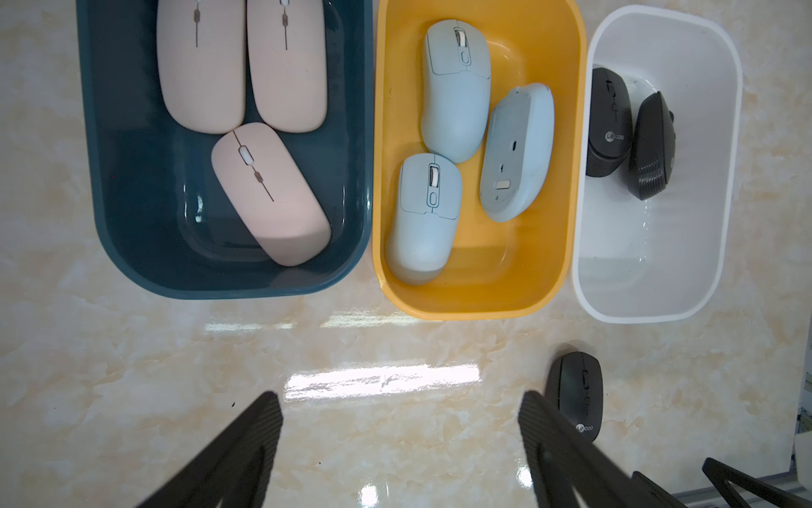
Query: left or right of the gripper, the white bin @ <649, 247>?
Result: Hmm, right.
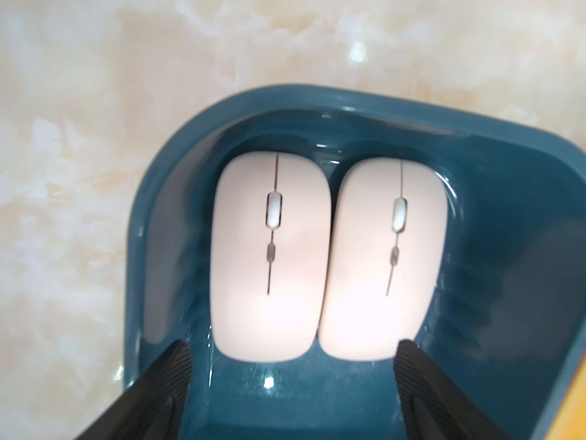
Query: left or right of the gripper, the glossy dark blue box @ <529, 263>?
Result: Hmm, right.
